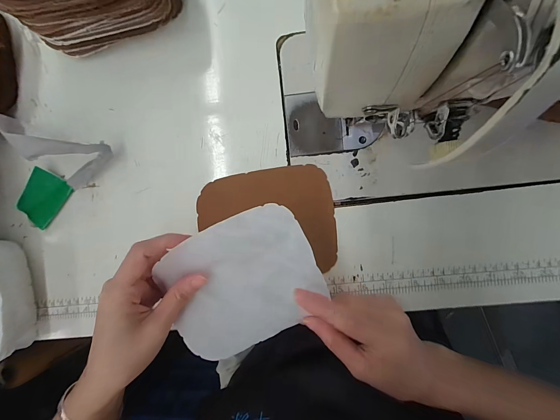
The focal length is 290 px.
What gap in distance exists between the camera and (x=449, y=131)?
0.565 feet

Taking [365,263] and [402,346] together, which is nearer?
[402,346]

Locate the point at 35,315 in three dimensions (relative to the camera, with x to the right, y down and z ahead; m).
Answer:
(-0.276, 0.119, 0.328)

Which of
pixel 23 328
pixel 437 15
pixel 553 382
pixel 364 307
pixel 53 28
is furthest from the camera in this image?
pixel 553 382

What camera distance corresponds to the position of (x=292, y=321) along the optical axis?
10.09 inches

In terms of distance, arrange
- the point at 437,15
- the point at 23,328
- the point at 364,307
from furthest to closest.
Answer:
the point at 23,328, the point at 364,307, the point at 437,15

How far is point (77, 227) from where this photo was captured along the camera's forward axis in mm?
328

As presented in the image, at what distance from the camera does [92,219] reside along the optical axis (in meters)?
0.326

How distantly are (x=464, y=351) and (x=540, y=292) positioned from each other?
0.789m

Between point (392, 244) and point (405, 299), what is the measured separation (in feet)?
0.187

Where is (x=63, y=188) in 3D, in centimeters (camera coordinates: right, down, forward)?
(-24.3, -2.4, 32.5)

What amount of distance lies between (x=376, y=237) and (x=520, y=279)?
144mm

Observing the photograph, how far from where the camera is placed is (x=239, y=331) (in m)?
0.260

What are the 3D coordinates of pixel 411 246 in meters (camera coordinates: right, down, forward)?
(0.132, 0.036, 0.292)

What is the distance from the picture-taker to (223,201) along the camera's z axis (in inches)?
11.47

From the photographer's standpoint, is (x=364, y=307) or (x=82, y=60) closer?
(x=364, y=307)

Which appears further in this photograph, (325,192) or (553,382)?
(553,382)

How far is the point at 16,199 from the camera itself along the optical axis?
0.331 meters

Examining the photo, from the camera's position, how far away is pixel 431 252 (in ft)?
0.957

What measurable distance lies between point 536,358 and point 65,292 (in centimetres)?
144.7

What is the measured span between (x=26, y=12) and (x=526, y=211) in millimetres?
504

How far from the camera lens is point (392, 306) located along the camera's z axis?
0.243 meters

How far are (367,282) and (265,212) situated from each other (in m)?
0.143
